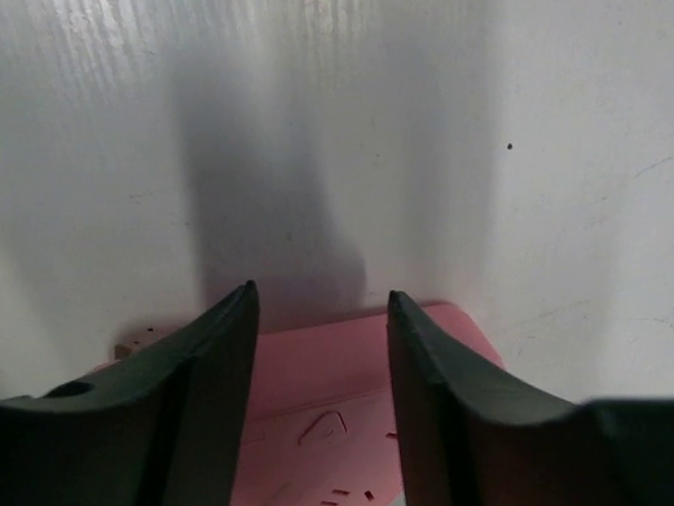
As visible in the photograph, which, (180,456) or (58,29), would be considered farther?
(58,29)

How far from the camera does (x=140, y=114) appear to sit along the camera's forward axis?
13.7 centimetres

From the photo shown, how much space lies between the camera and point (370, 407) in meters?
0.15

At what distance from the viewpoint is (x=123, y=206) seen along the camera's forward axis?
14.9 centimetres

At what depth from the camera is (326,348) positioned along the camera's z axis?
0.547 feet

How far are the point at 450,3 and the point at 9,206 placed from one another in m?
0.14

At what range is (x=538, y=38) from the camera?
0.488 ft

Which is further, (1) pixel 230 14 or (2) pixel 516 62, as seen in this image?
(2) pixel 516 62

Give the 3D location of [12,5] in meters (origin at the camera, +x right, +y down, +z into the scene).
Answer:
(-0.079, -0.060, 0.120)

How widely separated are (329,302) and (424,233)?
0.04m

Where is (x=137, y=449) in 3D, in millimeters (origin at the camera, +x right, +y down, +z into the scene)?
(-25, 25, 65)

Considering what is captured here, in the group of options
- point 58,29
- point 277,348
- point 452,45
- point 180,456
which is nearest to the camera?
point 180,456

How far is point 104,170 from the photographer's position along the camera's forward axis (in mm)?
143

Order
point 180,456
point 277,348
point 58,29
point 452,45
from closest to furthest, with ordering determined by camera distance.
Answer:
point 180,456, point 58,29, point 452,45, point 277,348

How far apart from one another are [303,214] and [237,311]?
0.05 m

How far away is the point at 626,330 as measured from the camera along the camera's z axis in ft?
0.70

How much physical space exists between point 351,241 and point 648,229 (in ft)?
0.39

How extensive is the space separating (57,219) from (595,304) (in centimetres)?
19.7

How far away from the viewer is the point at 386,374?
0.16 meters

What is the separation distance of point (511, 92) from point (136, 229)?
0.12 meters

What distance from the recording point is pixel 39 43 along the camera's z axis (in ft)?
0.41

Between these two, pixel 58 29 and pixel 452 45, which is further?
pixel 452 45

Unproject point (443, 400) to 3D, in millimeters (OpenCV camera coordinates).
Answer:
(16, 22, 74)
